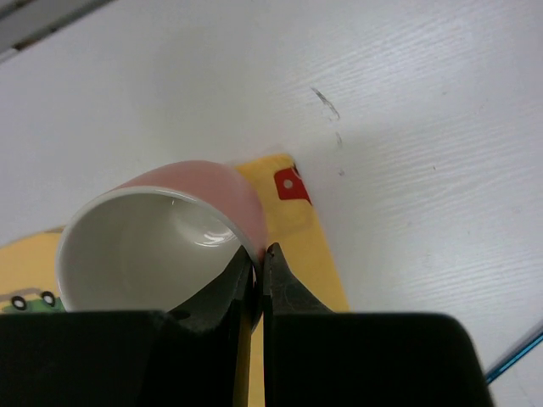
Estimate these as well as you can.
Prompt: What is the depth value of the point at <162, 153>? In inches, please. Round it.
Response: 10

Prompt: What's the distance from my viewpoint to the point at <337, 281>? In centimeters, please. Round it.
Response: 26

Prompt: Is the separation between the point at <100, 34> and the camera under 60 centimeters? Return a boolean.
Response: true

